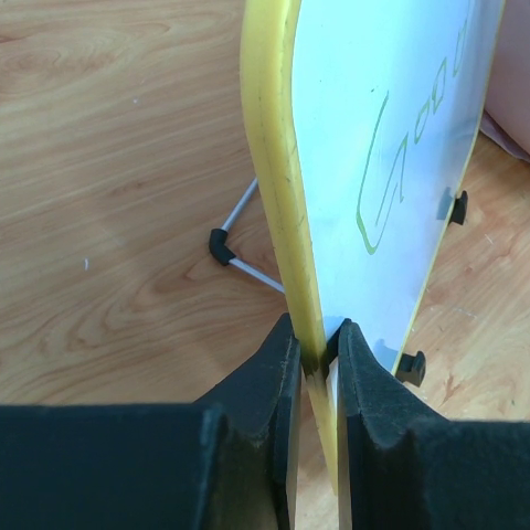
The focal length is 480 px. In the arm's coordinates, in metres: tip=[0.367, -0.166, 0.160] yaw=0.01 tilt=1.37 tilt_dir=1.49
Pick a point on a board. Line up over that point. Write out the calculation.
Board: pixel (366, 71)
Going straight down, the gripper lands at: (318, 329)
Gap right in the picture ≈ -0.020 m, ignoring height (the point only appears right of the landing spot because of the viewpoint)
Gap up in the picture ≈ 0.036 m
Picture right, in the arm's axes = (cos(yaw), sin(yaw)) = (cos(0.01), sin(0.01)) = (1.000, 0.010)
Picture up, in the arm's axes = (-sin(yaw), cos(yaw)) = (-0.010, 1.000)
Move = gap right * picture right + gap up * picture up = -0.020 * (1.000, 0.010) + 0.036 * (-0.010, 1.000) = (-0.020, 0.036) m
Target = tip + move = (0.367, -0.166) + (-0.020, 0.036) = (0.347, -0.130) m
Distance to move = sqrt((-0.020)^2 + 0.036^2) = 0.041 m
Already lined up (within 0.02 m)? 0.041 >= 0.02, so no
